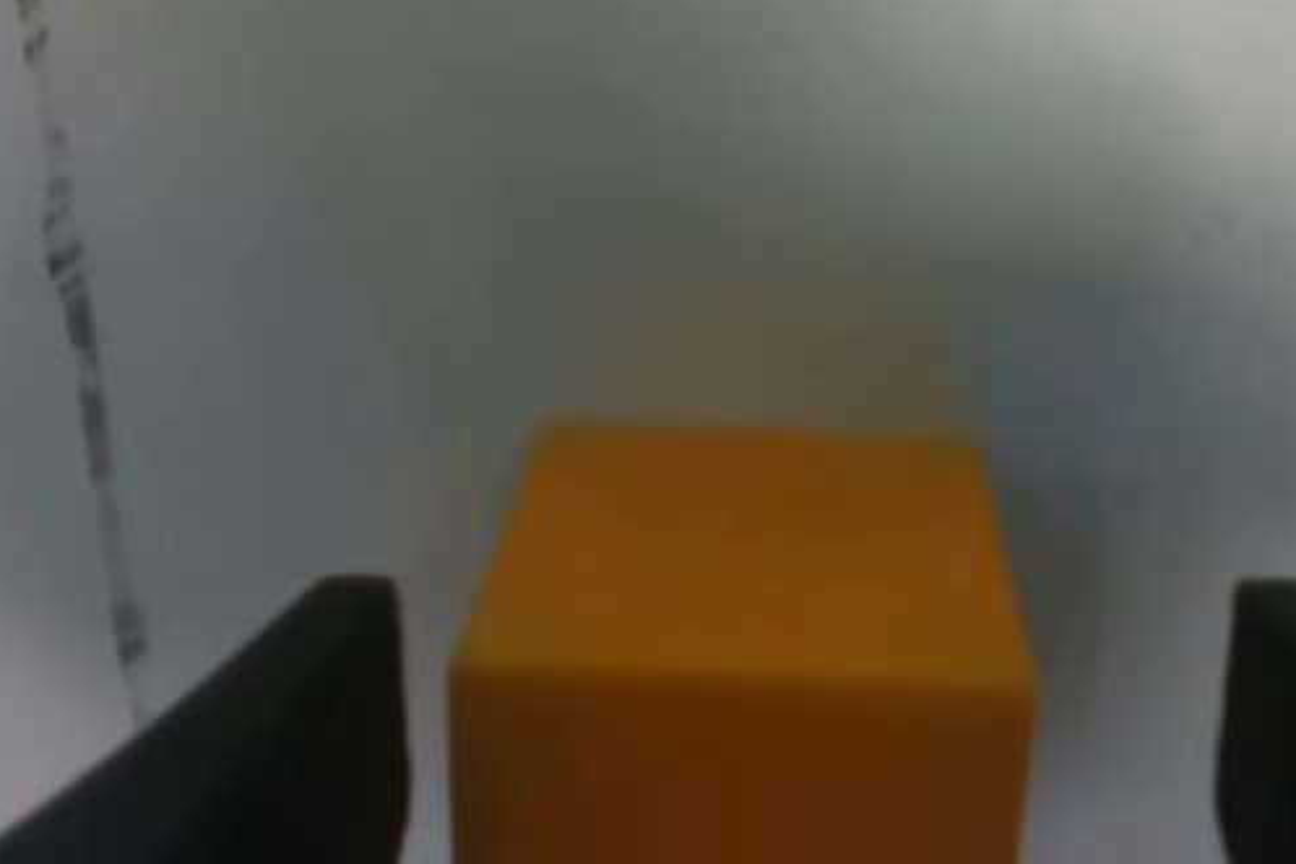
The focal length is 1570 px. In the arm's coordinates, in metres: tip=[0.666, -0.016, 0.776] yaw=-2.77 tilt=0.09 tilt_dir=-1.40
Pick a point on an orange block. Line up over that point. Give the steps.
Orange block: pixel (742, 644)
Spot straight below the gripper: (820, 634)
Error right in the image: about -0.006 m
Error up in the image: about 0.011 m
Image right, in the arm's axes = (cos(yaw), sin(yaw)) = (cos(-2.77), sin(-2.77)) = (-0.932, -0.363)
Image up, in the arm's axes = (-sin(yaw), cos(yaw)) = (0.363, -0.932)
Move = error right * image right + error up * image up = -0.006 * (-0.932, -0.363) + 0.011 * (0.363, -0.932) = (0.010, -0.008) m
New position = tip + move = (0.666, -0.016) + (0.010, -0.008) = (0.676, -0.024) m
Distance to move = sqrt(0.010^2 + (-0.008)^2) = 0.013 m
Lined up before the move (within 0.02 m)? 0.013 < 0.02, so yes
